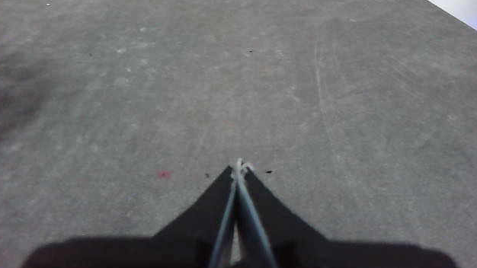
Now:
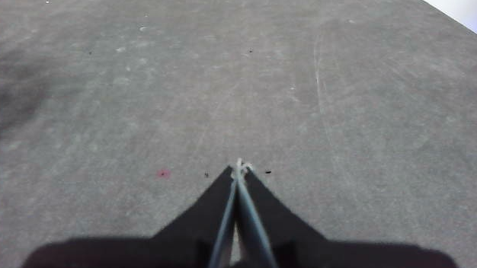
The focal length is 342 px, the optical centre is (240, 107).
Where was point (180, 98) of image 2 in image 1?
[181, 99]
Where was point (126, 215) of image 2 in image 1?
[127, 215]
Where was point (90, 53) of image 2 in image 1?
[90, 55]
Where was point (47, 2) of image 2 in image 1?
[48, 4]
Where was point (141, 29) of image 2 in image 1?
[141, 30]
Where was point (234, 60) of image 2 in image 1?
[234, 60]
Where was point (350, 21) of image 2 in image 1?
[351, 20]
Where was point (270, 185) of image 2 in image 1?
[271, 185]
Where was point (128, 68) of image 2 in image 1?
[129, 70]
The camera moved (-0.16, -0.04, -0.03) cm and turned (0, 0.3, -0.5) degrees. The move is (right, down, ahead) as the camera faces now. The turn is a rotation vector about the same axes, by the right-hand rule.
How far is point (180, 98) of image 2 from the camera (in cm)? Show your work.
In image 1: (181, 99)
Lens distortion: small
Without the rotation = (181, 99) rotated by (0, -0.3, 0.5) degrees = (179, 98)
Shift in x = 179 - 180 = -1 px, too small to triangulate
Estimated depth ≈ 39.6 cm
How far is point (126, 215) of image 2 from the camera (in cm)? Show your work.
In image 1: (127, 215)
Lens distortion: small
Without the rotation = (127, 215) rotated by (0, -0.3, 0.5) degrees = (124, 214)
Shift in x = 124 - 126 = -2 px, too small to triangulate
Estimated depth ≈ 26.0 cm
